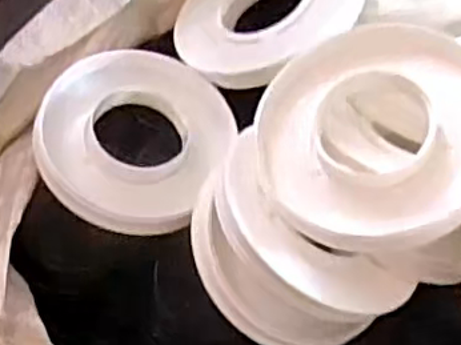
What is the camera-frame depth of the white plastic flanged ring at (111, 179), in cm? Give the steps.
Edge pixels: (32, 132), (237, 132)
Real span parallel to the image plane ≈ 13.0 cm
Span in pixels = 237 − 32 = 205 px
Focal length ≈ 780 px
Distance from the camera = focal length × real span ÷ span in pixels = 780 × 13.0 ÷ 205 = 49.5 cm
